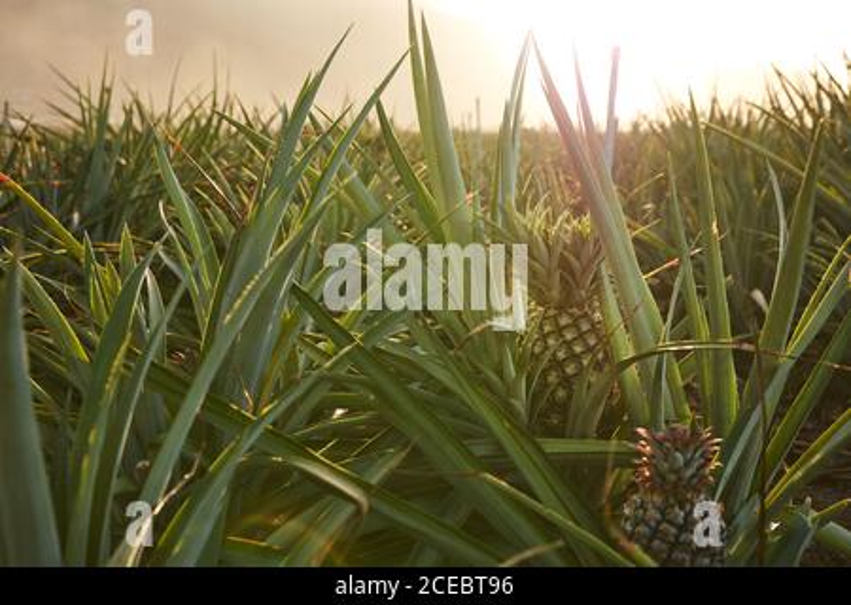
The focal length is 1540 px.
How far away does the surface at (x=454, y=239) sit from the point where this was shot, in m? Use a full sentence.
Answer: The surface at (x=454, y=239) is at a depth of 2.20 m.
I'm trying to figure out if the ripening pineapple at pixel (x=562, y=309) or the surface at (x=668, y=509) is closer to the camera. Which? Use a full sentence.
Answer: Checking the ripening pineapple at pixel (x=562, y=309) against the surface at (x=668, y=509), the one with less depth is the surface at (x=668, y=509).
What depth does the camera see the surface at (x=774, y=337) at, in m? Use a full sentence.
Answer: Judging by eye, the surface at (x=774, y=337) is 1.89 m from the camera.
